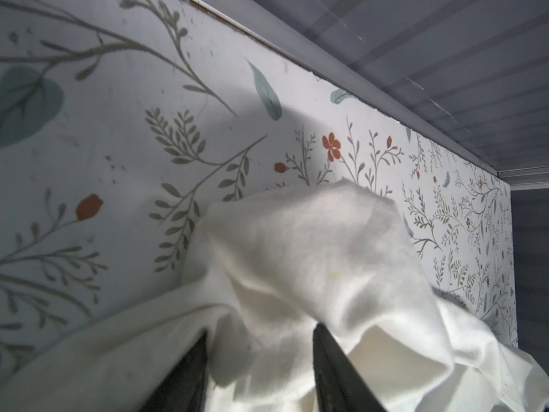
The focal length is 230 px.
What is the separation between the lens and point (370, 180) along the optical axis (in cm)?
18.6

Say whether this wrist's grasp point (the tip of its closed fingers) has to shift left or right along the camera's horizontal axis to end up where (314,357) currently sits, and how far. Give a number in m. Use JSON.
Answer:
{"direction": "right", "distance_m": 0.022}

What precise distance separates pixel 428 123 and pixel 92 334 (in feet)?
1.25

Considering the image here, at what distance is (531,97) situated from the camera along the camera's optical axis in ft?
0.85

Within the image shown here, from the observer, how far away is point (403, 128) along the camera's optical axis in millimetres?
227

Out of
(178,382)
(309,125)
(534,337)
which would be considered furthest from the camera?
(534,337)

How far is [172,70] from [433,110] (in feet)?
1.02

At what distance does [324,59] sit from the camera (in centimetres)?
18.5

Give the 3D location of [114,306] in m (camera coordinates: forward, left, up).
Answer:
(0.078, 0.057, -0.033)

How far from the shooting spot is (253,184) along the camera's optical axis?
117mm

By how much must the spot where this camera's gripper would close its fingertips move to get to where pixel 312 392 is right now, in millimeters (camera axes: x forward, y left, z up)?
(16, -24, -31)

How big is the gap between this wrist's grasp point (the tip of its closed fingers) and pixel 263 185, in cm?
6.7

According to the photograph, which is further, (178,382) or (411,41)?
(411,41)

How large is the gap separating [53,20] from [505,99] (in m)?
0.38

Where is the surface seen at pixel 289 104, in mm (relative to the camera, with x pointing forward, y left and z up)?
(135, -8, 55)

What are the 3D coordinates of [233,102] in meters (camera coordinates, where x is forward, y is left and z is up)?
(0.112, 0.020, 0.047)

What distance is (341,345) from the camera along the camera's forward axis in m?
0.10

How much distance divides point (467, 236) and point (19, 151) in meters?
0.44

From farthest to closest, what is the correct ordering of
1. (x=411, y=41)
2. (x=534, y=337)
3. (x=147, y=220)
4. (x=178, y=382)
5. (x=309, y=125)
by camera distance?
1. (x=534, y=337)
2. (x=411, y=41)
3. (x=309, y=125)
4. (x=147, y=220)
5. (x=178, y=382)

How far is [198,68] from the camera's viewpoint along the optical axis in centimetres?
10.1

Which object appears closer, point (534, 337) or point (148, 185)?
point (148, 185)

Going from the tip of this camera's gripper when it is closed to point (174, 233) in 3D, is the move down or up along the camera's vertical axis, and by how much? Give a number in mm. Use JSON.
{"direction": "up", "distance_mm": 41}

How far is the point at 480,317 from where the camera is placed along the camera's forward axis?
0.36m

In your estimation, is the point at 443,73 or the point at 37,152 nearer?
the point at 37,152

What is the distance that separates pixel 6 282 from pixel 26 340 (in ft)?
0.06

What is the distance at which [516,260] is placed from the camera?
1.864 ft

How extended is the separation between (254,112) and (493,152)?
0.52 metres
